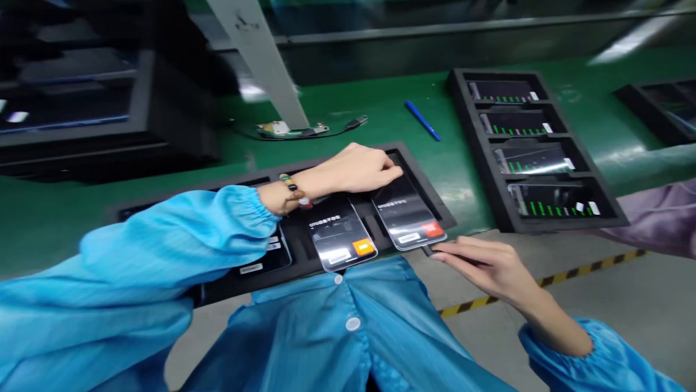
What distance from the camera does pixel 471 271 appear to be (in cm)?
22.0

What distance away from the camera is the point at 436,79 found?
1.364 ft

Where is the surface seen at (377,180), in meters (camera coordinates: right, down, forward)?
(0.038, -0.027, 0.229)

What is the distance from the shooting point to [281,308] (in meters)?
0.315

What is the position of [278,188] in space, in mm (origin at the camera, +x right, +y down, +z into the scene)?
(-72, -11, 198)

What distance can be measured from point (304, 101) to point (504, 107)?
1.479 ft

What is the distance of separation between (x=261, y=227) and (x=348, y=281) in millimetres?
243

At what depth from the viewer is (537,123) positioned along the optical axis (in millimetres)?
354

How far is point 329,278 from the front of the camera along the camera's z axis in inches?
14.78

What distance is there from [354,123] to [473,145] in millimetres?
250

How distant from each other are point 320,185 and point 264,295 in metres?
0.404

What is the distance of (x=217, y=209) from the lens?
0.526 feet

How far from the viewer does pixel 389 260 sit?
443 millimetres

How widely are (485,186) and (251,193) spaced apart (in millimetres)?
381

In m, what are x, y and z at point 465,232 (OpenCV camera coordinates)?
(0.205, 0.085, 0.305)

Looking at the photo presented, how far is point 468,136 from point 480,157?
0.235 ft

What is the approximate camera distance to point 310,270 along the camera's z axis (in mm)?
271

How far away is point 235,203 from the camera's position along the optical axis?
0.181m

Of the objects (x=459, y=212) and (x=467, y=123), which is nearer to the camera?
(x=459, y=212)
